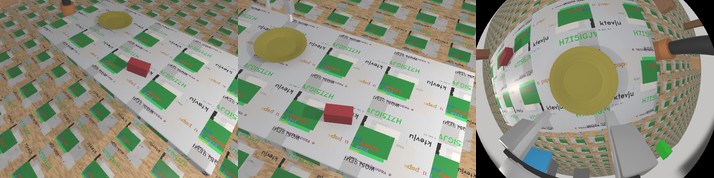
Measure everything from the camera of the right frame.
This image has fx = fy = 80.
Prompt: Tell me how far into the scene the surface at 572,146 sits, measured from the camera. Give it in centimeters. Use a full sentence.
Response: In this image, the depth of the surface at 572,146 is roughly 117.6 centimeters.

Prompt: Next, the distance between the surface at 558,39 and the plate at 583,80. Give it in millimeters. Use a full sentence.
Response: distance from the surface at 558,39 to the plate at 583,80 is roughly 152 millimeters

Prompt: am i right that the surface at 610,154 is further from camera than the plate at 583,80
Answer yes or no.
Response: yes

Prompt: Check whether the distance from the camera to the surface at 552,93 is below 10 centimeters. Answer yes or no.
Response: no

